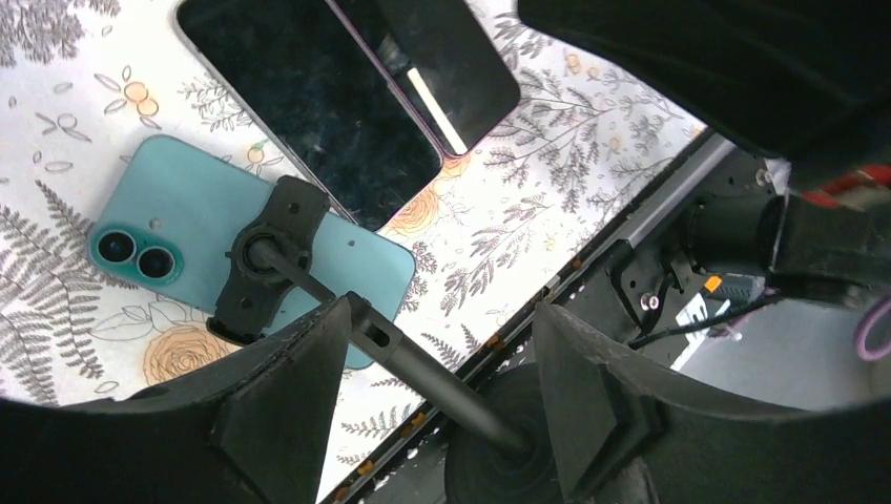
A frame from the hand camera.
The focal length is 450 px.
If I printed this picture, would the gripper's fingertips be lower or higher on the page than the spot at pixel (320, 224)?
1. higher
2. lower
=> 2
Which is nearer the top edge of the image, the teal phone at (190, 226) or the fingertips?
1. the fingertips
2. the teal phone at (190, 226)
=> 2
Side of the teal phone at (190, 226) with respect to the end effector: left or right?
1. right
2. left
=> 2
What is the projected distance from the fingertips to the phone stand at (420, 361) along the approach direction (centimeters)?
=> 1.0 centimeters
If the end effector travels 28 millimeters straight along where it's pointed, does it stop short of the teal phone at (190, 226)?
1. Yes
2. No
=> 1
